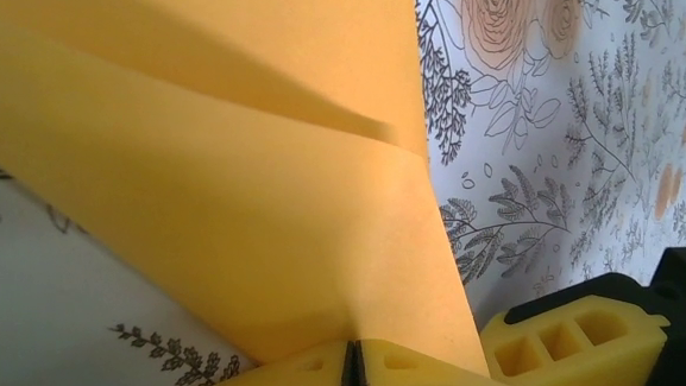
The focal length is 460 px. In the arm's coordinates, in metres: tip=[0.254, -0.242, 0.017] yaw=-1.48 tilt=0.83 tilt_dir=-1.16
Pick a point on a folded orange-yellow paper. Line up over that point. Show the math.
Folded orange-yellow paper: at (199, 141)
Where the gripper would land: (338, 350)
Error right in the image ≈ -0.029 m
Error up in the image ≈ 0.047 m
Image right, in the arm's axes = (cos(yaw), sin(yaw)) = (cos(-1.48), sin(-1.48)) = (0.091, -0.996)
Image up, in the arm's axes = (-sin(yaw), cos(yaw)) = (0.996, 0.091)
Move = error right × image right + error up × image up = -0.029 × (0.091, -0.996) + 0.047 × (0.996, 0.091) = (0.044, 0.033) m
New position = tip + move = (0.254, -0.242) + (0.044, 0.033) = (0.298, -0.209) m
Length of the move = √(0.044² + 0.033²) = 0.055 m
Lined up to begin with (within 0.02 m)? 0.055 ≥ 0.02, so no
